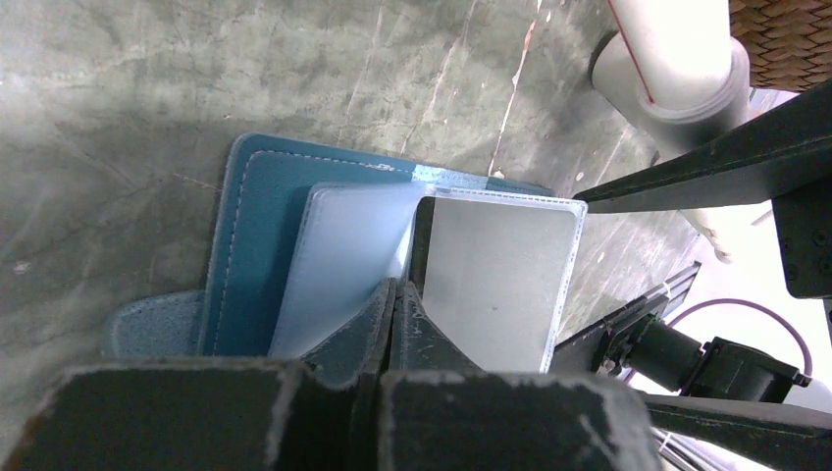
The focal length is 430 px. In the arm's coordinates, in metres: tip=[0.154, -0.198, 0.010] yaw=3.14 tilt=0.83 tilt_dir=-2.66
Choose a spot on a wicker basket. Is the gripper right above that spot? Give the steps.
Wicker basket: pixel (781, 28)
Going straight down, the gripper lands at: (386, 280)
Offset right in the picture ≈ 0.188 m
Offset up in the picture ≈ 0.077 m
Picture right, in the arm's axes = (cos(yaw), sin(yaw)) = (cos(3.14), sin(3.14)) = (-1.000, 0.002)
Picture up, in the arm's axes = (-sin(yaw), cos(yaw)) = (-0.002, -1.000)
Move = offset right · picture right + offset up · picture up = 0.188 · (-1.000, 0.002) + 0.077 · (-0.002, -1.000) = (-0.188, -0.077) m
Target = tip + move = (0.154, -0.198) + (-0.188, -0.077) = (-0.034, -0.275) m
Length of the move = √((-0.188)² + (-0.077)²) = 0.203 m
Lined up (within 0.02 m)? 0.203 ≥ 0.02, so no
